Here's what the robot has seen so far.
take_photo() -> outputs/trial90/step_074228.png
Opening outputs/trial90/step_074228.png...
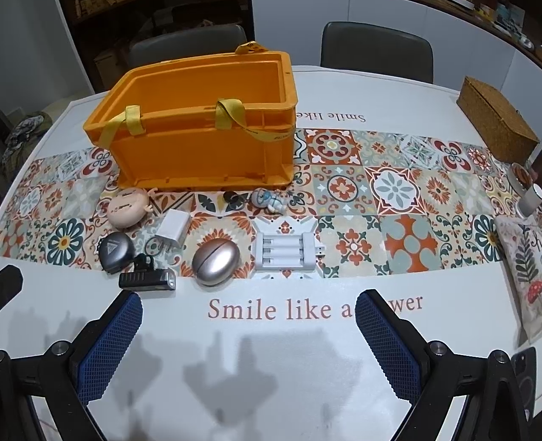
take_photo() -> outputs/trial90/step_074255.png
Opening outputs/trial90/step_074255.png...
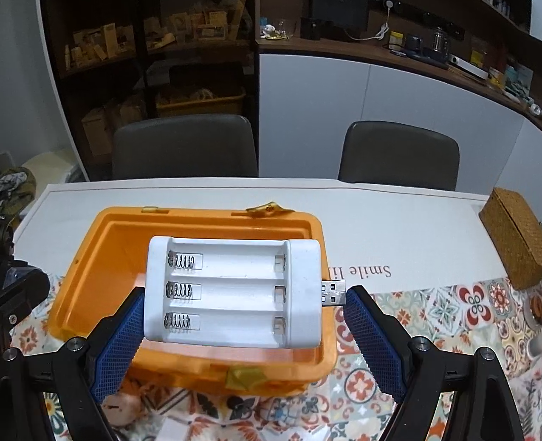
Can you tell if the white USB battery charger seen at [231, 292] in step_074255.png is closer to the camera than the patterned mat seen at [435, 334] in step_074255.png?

yes

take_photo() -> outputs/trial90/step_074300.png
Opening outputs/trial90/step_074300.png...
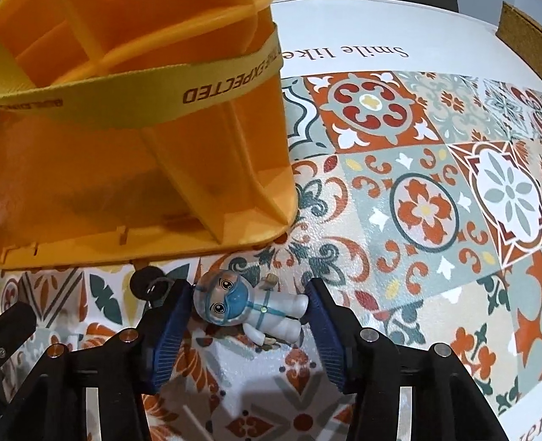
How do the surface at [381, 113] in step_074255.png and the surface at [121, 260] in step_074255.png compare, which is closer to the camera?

the surface at [121, 260] in step_074255.png

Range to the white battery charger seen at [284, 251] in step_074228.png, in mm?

332 mm

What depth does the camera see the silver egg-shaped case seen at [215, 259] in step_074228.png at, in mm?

302 mm

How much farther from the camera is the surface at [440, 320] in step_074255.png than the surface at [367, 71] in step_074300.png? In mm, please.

155 mm

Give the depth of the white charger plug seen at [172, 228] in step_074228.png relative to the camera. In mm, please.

333 mm

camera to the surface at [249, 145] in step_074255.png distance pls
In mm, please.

619 mm

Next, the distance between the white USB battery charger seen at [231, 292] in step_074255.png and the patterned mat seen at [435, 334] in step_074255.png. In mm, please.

415 mm

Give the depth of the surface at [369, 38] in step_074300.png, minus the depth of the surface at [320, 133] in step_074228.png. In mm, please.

-225 mm

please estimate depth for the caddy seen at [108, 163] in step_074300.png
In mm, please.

85 mm

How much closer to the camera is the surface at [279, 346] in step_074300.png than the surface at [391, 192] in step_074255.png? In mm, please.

479 mm

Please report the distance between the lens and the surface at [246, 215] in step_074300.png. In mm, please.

131 mm

